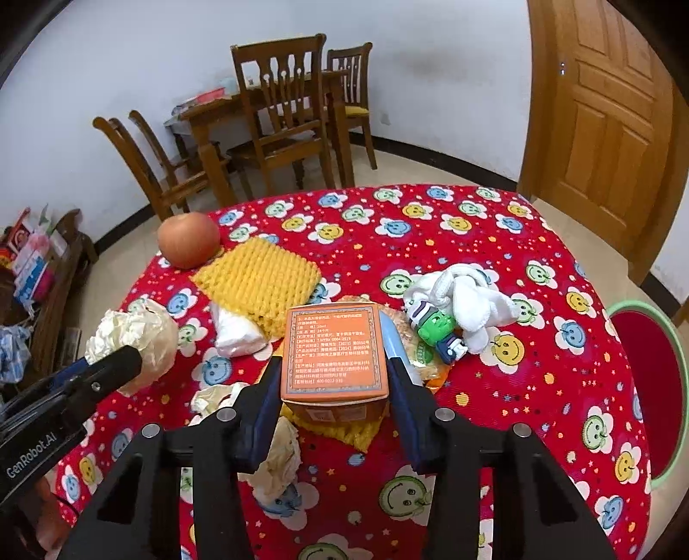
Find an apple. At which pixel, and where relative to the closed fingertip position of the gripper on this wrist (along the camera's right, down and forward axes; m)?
(188, 239), offset (-0.168, -0.098, 0.131)

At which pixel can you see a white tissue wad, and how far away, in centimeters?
[237,334], 17.9 centimeters

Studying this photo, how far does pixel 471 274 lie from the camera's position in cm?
15.9

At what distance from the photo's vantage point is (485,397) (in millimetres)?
145

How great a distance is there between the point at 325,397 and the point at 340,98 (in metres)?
1.454

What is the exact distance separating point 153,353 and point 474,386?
202mm

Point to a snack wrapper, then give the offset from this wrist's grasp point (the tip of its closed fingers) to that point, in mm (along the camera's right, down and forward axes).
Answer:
[420,349], offset (49, -3, 27)

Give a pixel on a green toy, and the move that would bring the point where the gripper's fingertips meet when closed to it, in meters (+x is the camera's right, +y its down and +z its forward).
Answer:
(437, 328), offset (0.056, -0.017, 0.017)

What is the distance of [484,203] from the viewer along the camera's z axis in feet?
0.976

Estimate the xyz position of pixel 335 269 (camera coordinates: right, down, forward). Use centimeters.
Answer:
(-0.3, -2.3, 24.5)

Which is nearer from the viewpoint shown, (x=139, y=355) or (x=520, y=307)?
(x=139, y=355)

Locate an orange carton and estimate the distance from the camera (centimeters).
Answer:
[334, 349], 11.4 centimeters

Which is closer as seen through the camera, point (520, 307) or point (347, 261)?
point (520, 307)

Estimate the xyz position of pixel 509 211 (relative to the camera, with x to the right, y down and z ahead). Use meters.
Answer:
(0.222, -0.108, 0.283)

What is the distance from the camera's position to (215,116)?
2.658ft

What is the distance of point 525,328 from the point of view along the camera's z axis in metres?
0.171

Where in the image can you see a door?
(603, 129)

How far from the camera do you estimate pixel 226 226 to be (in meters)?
0.338

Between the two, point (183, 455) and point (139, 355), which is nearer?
point (183, 455)

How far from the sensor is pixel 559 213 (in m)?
1.185

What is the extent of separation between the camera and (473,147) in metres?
1.343

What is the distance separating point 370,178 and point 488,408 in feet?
5.608

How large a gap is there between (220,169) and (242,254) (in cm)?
101.9
